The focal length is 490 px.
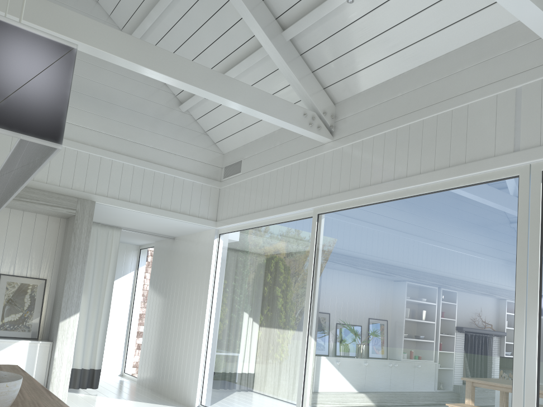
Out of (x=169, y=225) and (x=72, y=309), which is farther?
(x=169, y=225)

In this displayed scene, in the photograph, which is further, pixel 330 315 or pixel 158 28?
pixel 158 28

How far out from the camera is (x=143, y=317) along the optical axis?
9444 mm

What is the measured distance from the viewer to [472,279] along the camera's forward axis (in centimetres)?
345

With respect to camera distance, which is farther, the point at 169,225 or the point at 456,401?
the point at 169,225

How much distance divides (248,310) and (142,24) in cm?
354

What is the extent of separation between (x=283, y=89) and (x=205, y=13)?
1.10 m

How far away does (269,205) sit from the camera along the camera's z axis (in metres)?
5.76

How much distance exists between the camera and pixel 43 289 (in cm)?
569

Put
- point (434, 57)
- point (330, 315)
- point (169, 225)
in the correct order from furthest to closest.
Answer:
point (169, 225) > point (330, 315) > point (434, 57)

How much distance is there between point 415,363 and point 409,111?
209cm

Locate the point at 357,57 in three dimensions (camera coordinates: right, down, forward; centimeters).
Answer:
(78, -131, 463)

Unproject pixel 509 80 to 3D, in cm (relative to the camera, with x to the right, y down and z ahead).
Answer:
(167, -85, 356)

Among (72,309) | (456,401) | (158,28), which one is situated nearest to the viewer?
(456,401)

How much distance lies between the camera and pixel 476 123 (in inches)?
146

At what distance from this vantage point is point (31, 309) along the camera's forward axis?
5554 millimetres

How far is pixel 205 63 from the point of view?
5.90 m

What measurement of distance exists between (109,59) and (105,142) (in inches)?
90.5

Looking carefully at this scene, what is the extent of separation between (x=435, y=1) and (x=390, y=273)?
6.93 ft

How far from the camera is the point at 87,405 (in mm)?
5786

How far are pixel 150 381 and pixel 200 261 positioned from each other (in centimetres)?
223

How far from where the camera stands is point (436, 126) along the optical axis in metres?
4.01

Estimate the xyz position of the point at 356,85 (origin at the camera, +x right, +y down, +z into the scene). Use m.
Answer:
(0.81, -1.11, 4.85)
